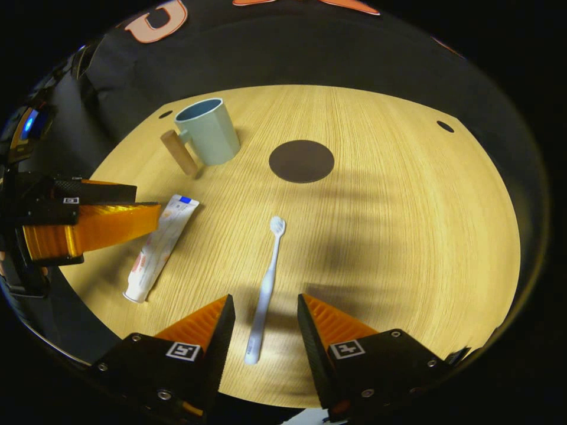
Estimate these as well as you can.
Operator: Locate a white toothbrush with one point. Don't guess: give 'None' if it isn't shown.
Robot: x=265, y=288
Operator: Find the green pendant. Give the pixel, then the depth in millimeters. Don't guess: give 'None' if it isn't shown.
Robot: None
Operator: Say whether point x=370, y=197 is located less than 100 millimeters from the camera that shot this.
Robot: no
